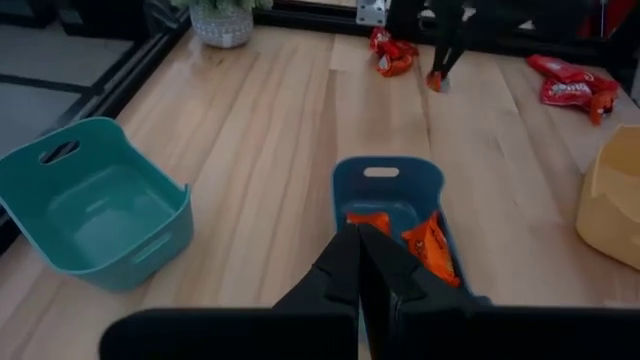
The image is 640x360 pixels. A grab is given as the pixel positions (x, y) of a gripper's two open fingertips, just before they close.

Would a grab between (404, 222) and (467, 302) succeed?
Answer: Yes

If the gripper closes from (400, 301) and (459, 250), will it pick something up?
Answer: No

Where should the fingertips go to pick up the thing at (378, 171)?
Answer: [[406, 214], [462, 244]]

